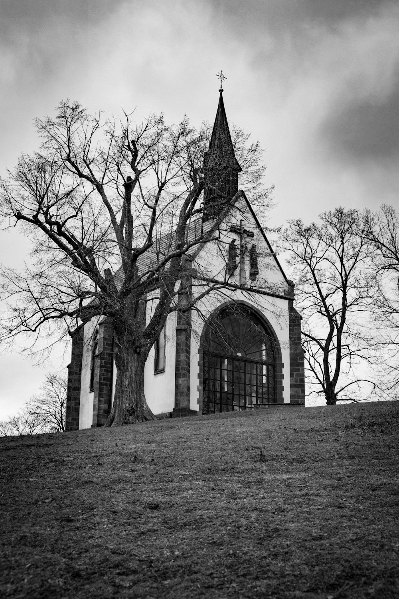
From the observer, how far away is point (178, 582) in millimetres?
4707

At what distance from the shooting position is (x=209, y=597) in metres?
4.43

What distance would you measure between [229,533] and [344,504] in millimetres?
1540

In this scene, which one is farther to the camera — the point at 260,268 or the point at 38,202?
the point at 260,268

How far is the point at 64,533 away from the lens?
5754mm

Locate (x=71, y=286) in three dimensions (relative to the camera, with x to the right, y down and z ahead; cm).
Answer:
(-384, -39, 1761)

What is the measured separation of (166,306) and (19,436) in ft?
24.4

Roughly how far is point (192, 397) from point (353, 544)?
17091 millimetres

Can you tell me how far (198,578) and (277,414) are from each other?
9945mm

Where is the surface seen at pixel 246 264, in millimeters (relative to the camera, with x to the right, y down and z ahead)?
(2067, -1544, 25719)

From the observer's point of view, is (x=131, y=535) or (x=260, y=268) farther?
(x=260, y=268)

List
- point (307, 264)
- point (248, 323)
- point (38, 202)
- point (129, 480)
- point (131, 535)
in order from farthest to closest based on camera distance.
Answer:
point (307, 264)
point (248, 323)
point (38, 202)
point (129, 480)
point (131, 535)

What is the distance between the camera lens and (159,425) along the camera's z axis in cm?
1457

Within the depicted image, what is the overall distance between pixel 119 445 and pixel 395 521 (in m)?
6.12

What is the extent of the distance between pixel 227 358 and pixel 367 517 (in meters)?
18.0

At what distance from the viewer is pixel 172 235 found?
20.4 m

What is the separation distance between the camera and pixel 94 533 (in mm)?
5773

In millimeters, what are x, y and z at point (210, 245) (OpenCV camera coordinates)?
(465, -2272, 24906)

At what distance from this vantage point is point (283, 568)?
4852mm

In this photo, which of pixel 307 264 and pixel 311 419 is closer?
pixel 311 419

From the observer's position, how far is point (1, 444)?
39.9ft

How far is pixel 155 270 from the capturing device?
61.8ft

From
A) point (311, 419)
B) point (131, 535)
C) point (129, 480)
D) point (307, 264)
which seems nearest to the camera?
point (131, 535)
